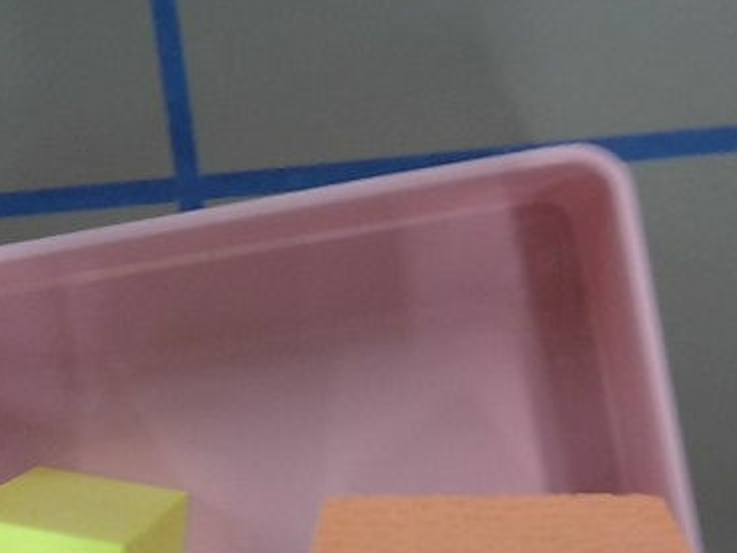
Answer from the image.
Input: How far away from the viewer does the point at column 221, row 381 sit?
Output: 35.8 centimeters
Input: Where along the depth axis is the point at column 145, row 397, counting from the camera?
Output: 36.2 centimeters
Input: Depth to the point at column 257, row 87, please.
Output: 35.8 centimeters
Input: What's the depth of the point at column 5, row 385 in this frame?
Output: 36.9 centimeters
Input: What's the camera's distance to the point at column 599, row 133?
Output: 34.1 centimeters
